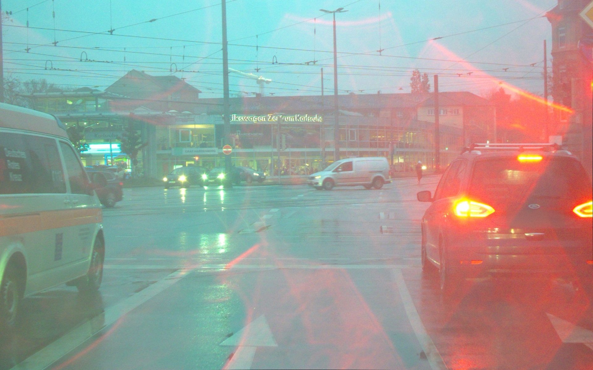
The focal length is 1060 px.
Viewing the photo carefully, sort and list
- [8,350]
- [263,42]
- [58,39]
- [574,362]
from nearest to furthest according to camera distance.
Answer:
1. [8,350]
2. [574,362]
3. [58,39]
4. [263,42]

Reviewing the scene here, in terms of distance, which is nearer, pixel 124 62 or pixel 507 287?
pixel 507 287

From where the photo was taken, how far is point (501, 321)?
11650 millimetres

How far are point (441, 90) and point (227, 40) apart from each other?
47921 millimetres

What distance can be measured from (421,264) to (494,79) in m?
9.14

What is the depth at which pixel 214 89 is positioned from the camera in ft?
221

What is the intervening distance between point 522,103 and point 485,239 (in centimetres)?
882

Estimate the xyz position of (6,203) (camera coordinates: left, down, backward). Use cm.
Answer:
(240, 18, -883)

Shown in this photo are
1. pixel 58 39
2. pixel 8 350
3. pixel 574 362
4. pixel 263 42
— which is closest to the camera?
pixel 8 350

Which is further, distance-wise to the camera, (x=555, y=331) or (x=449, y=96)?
(x=449, y=96)

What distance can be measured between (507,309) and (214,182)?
56160 mm

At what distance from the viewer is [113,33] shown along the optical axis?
19.8m

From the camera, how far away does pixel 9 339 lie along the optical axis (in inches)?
335

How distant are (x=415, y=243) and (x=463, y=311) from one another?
929mm

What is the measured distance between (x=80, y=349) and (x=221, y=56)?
59.3 metres

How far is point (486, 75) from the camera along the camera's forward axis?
20.2m

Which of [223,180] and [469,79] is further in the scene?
[223,180]

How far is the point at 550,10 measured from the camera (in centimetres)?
1980

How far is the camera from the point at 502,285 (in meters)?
11.8

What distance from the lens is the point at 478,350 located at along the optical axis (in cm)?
1170

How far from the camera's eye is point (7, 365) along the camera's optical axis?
840 cm

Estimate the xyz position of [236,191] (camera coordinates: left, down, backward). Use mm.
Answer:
(3726, 610, -67525)

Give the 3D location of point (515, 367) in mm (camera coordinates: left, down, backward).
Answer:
(-2422, 2029, -11591)
